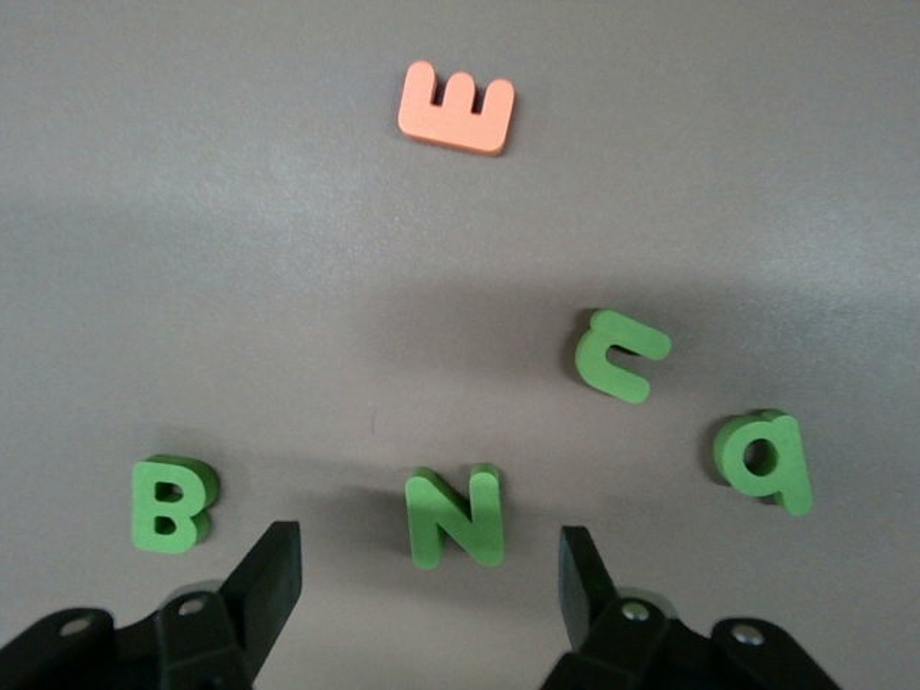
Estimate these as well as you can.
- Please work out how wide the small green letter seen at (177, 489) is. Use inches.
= 1.0
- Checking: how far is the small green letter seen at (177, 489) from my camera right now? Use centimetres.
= 18.9
